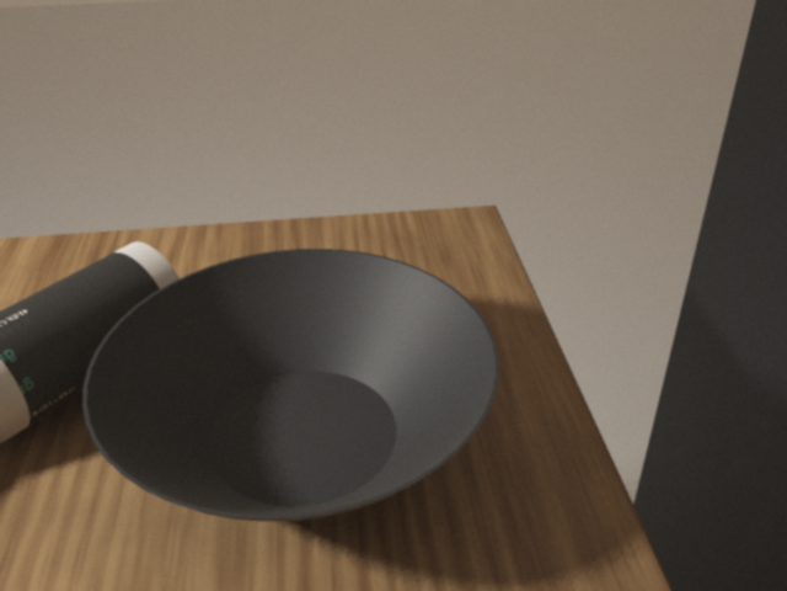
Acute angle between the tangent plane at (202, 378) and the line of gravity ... 46°
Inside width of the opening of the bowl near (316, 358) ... 21 centimeters
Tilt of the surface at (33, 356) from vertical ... 38°
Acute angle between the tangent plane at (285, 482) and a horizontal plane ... 0°
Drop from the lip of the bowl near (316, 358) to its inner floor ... 5 centimeters
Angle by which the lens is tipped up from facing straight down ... 55°
